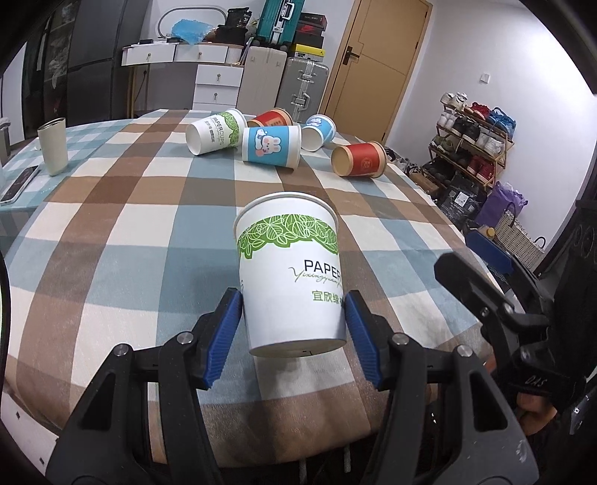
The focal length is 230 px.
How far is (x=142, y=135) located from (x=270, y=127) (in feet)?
0.883

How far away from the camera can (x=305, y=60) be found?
4.651 feet

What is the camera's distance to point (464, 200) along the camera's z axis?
126.3 centimetres

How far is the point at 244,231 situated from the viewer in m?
0.133

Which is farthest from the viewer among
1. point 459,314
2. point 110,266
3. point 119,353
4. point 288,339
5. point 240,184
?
point 240,184

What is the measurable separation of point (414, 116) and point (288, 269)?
2.887 m

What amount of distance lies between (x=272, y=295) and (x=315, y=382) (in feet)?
0.256

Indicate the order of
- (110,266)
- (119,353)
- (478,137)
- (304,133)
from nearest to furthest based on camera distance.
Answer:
(119,353), (110,266), (304,133), (478,137)

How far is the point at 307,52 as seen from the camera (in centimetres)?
143.9

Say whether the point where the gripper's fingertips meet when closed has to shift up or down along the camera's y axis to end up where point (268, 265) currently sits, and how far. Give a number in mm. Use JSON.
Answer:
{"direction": "up", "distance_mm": 19}

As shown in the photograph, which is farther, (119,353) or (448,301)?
(448,301)

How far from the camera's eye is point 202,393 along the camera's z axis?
10.5 cm

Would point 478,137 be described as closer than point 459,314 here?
No

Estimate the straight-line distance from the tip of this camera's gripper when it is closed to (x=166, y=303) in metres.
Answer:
0.094

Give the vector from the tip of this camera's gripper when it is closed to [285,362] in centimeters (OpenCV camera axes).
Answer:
(-0.5, 5.1, 0.6)

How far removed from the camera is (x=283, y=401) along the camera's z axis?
0.115 m

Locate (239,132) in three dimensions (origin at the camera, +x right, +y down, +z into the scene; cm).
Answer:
(-8.7, -16.5, 33.9)

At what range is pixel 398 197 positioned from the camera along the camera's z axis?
1.324 feet

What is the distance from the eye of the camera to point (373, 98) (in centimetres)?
220.3

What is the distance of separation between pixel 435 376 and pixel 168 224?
23.5 centimetres

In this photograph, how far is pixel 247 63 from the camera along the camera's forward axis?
1339 mm

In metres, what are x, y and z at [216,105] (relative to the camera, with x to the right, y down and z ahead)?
(-0.592, -1.006, 1.516)

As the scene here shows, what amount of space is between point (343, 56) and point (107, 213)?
2548mm

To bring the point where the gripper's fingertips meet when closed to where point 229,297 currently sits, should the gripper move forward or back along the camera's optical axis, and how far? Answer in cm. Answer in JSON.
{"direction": "back", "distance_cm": 2.1}

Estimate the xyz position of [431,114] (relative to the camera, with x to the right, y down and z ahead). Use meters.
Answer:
(1.522, -1.319, 1.936)

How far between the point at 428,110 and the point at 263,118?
2517 millimetres
